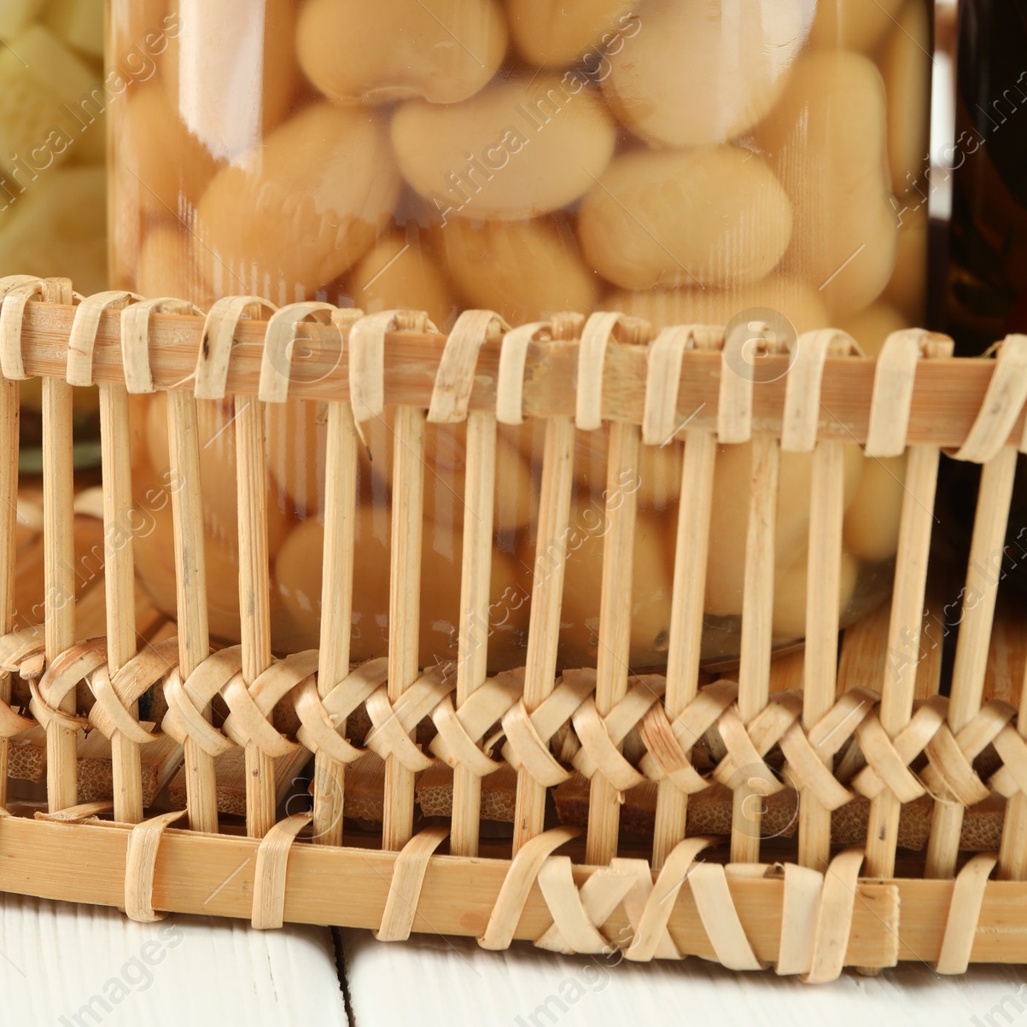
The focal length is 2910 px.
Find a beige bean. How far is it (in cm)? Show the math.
Pixel: (836, 177)
Edge pixels: (823, 54), (849, 312)
Size in pixels = √((849 − 823)² + (312 − 54)²) = 259 px
Actual size ≈ 2.7 cm
Depth = focal length × actual size / size in pixels = 2910 × 2.7 / 259 = 30.3 cm
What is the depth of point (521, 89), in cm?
28.9
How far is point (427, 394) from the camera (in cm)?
28.2
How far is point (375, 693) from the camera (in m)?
0.29
